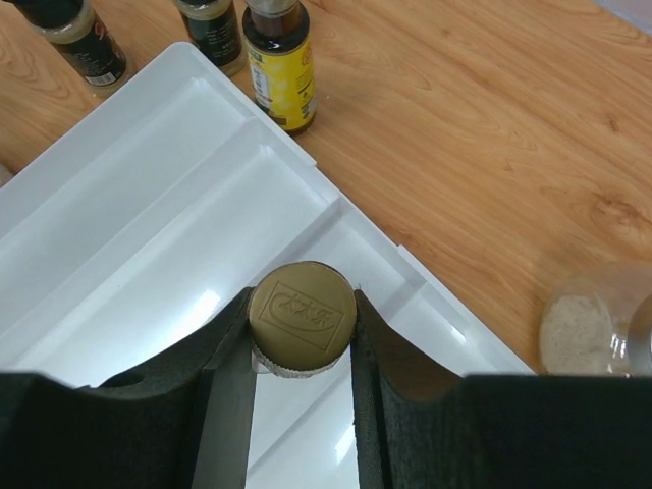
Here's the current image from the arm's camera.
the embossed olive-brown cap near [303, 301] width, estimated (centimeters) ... 2.8
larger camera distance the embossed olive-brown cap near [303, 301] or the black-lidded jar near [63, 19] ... black-lidded jar
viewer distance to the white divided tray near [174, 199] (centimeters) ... 30.7
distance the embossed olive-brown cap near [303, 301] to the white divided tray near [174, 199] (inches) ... 8.7
